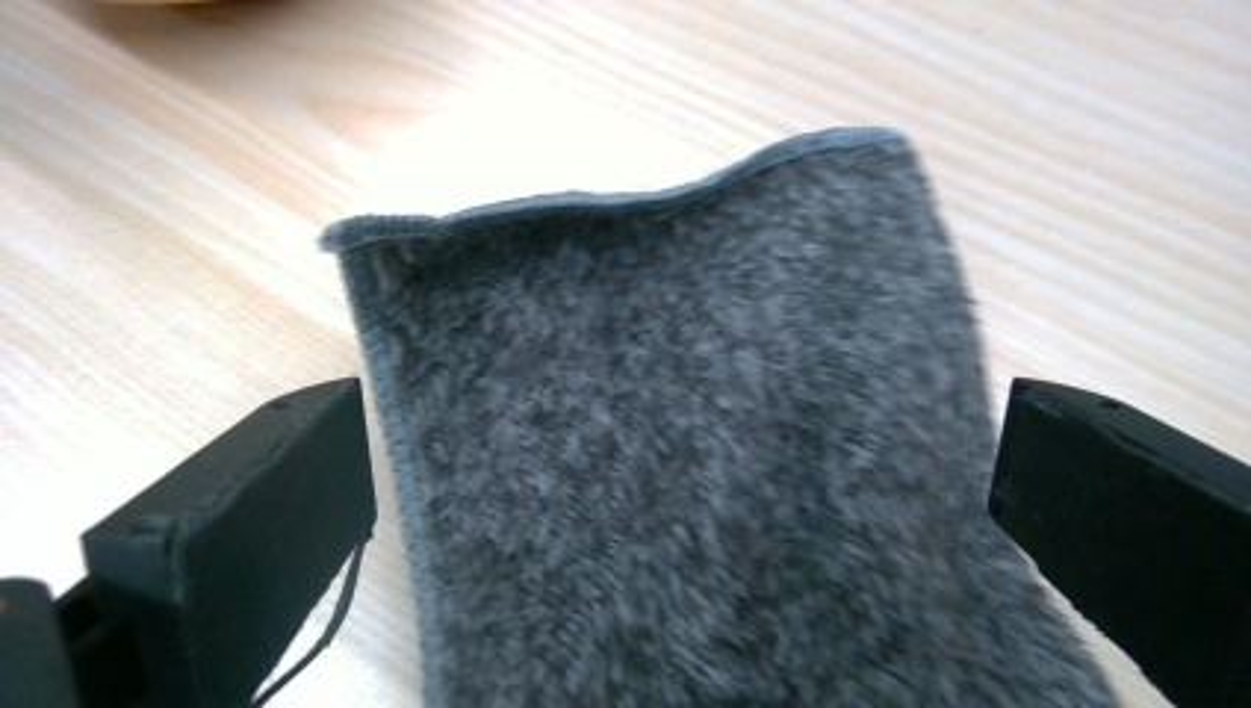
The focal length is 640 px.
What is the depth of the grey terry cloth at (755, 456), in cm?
13.1
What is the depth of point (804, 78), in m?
0.20
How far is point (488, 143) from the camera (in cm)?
18.4
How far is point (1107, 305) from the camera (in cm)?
17.4
